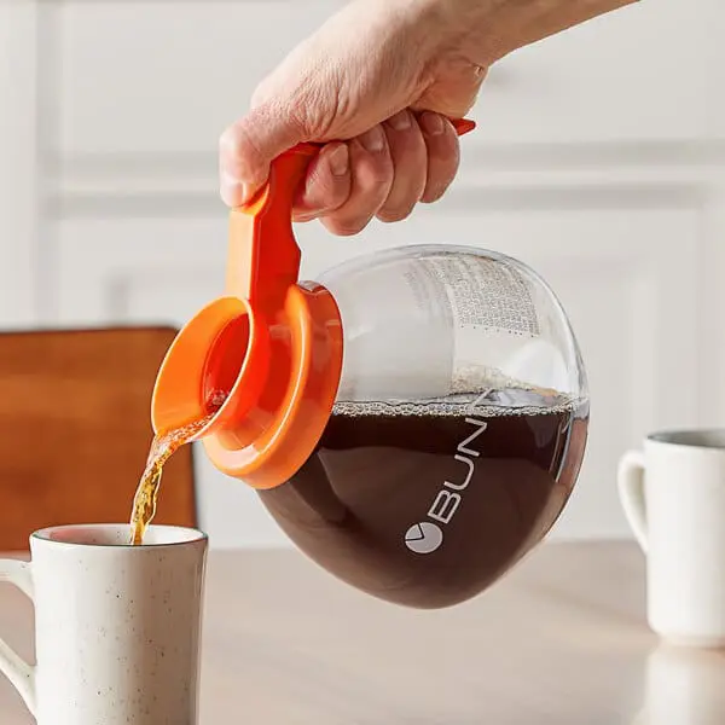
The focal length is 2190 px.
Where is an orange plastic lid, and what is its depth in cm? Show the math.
Location: (260, 344)
Edge pixels: (231, 475), (303, 145)
Size in the image = √((303 − 231)² + (475 − 145)²) = 338 px
True size ≈ 14.3 cm
Distance = focal length × true size / size in the image = 2190 × 14.3 / 338 = 92.7 cm
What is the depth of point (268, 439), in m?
0.905
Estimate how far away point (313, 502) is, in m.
0.939
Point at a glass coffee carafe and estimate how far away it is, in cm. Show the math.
Location: (384, 404)
Edge pixels: (214, 302), (558, 512)
Size in the image = √((558 − 214)² + (512 − 302)²) = 403 px
True size ≈ 17.4 cm
Distance = focal length × true size / size in the image = 2190 × 17.4 / 403 = 94.6 cm
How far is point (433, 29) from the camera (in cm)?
108.8
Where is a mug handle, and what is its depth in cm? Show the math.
Location: (633, 494)
Edge pixels: (628, 451), (644, 552)
Size in the image = √((644 − 628)² + (552 − 451)²) = 102 px
True size ≈ 5.4 cm
Distance = focal length × true size / size in the image = 2190 × 5.4 / 102 = 115.9 cm
